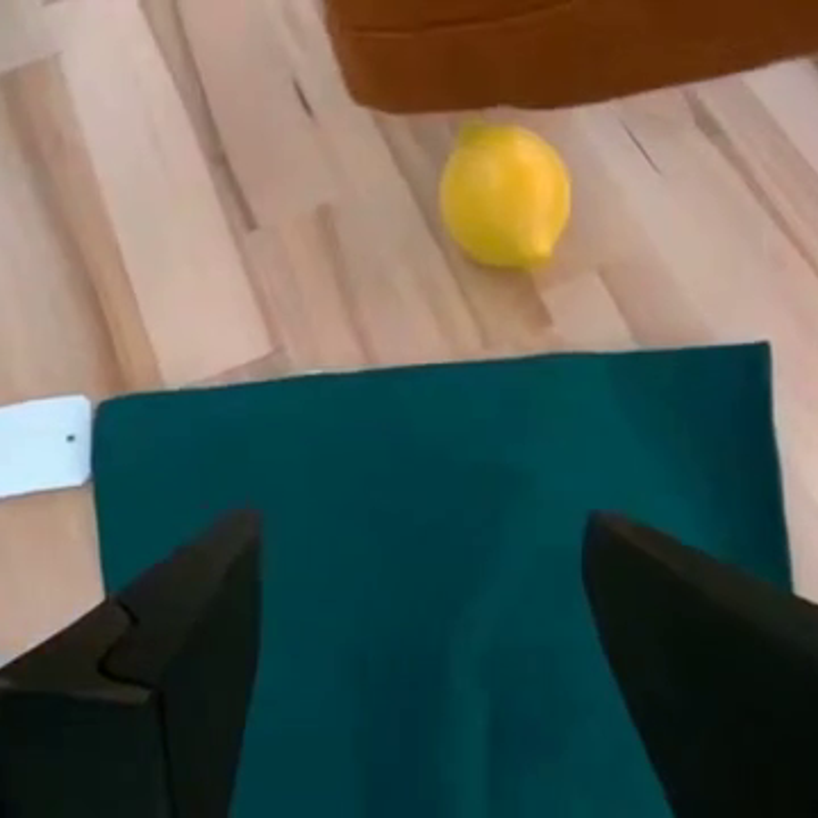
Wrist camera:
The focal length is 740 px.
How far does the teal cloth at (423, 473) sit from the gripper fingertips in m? From the end effector fingertips to the teal cloth it is 0.138 m.
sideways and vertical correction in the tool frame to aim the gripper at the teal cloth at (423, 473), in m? Aligning the claw with the teal cloth at (423, 473) in the gripper's frame takes 0.014 m to the right and 0.048 m down.
